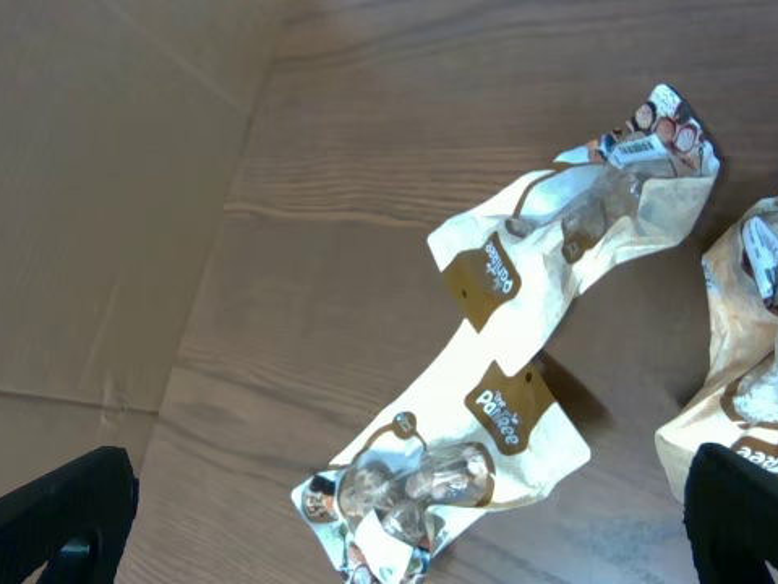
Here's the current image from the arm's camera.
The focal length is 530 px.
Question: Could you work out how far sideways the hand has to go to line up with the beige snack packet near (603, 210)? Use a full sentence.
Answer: The side offset from the fingertips to the beige snack packet near (603, 210) works out to 16.2 centimetres to the right.

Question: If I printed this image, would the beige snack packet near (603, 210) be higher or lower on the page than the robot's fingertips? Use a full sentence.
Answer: In the image, the beige snack packet near (603, 210) appears higher than the robot's fingertips.

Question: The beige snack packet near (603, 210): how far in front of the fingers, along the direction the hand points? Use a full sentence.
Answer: Measured along the approach axis, the fingertips are short of the beige snack packet near (603, 210) by 30.2 centimetres.

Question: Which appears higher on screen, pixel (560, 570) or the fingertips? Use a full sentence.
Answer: In the photo, the fingertips appear higher than pixel (560, 570).

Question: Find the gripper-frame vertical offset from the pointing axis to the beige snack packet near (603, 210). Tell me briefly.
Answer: Move 4.3 centimetres down.

